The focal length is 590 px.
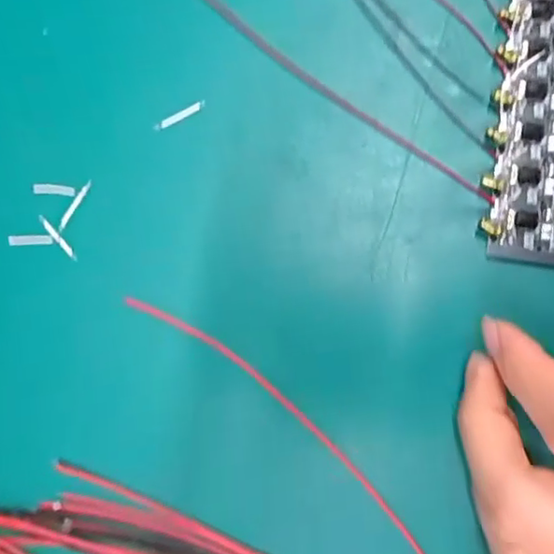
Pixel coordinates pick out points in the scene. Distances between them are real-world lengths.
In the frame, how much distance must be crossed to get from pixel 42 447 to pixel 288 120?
0.13 metres

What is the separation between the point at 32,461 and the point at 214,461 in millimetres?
55

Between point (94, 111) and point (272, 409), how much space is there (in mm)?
122

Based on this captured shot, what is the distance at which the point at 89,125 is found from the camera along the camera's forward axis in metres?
0.22

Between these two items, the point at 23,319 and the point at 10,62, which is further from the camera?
the point at 10,62

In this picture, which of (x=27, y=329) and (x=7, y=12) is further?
(x=7, y=12)

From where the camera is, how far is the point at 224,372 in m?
0.20

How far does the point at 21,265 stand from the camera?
211 millimetres

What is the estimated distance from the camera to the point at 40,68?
0.23 metres

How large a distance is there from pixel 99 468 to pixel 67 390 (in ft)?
0.09

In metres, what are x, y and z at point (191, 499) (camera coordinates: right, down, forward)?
(-0.024, 0.067, 0.190)

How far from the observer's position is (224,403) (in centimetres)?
19.5

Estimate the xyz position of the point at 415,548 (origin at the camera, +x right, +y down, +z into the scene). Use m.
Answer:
(0.042, 0.081, 0.176)

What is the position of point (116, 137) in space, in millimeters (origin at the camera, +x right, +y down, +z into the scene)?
(-54, -49, 215)

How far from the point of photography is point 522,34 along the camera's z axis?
200 millimetres

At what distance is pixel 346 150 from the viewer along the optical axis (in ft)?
0.67

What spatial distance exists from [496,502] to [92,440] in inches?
4.83

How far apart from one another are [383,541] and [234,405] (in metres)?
0.06

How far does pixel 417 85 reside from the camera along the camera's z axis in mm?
204

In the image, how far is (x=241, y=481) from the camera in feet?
0.62
